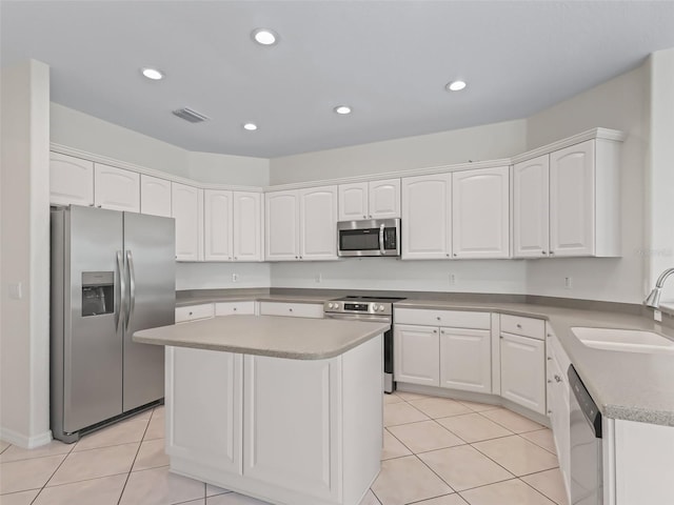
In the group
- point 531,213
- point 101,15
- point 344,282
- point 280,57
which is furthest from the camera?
point 344,282

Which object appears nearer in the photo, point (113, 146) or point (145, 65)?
point (145, 65)

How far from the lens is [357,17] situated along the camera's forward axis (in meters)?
2.08

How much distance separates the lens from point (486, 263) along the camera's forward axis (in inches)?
149

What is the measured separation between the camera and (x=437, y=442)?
2598 millimetres

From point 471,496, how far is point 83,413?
264 cm

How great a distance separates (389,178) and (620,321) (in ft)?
7.70

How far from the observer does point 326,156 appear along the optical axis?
15.2 feet

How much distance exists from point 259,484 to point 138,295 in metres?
1.90

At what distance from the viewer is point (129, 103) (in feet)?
10.4

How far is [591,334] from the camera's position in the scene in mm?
2230

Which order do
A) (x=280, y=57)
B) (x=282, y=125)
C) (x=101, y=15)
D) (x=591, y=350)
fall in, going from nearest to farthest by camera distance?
(x=591, y=350) → (x=101, y=15) → (x=280, y=57) → (x=282, y=125)

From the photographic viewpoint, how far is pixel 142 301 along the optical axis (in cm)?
311

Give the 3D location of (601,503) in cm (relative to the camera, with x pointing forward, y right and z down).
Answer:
(111, 80, 76)

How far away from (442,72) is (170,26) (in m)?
1.83

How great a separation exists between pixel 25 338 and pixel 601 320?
12.9 feet

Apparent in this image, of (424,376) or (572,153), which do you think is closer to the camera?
(572,153)

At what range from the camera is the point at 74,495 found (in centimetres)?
200

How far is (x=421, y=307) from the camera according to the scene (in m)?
3.52

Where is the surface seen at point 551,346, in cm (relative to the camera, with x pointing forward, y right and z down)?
(247, 144, 63)

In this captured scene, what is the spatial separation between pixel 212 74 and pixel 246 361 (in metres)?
2.08

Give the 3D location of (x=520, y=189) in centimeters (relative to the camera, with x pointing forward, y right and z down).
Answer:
(328, 164, -56)

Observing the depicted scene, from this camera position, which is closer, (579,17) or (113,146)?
(579,17)
